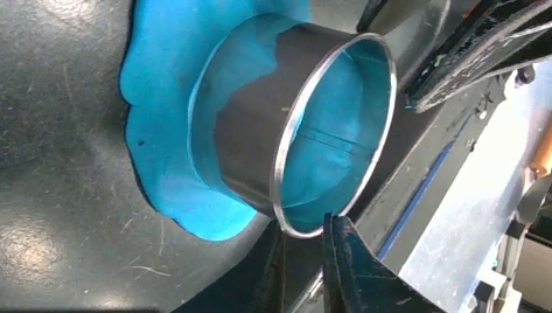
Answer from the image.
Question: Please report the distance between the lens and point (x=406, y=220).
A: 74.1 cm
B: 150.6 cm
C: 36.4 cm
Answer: C

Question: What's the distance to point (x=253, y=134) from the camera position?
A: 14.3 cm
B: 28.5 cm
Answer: A

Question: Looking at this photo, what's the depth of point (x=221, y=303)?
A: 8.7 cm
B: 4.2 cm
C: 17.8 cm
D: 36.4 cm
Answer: A

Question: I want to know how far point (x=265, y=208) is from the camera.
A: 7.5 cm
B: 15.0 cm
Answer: B

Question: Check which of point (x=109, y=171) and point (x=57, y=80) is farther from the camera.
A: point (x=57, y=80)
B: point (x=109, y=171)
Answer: B

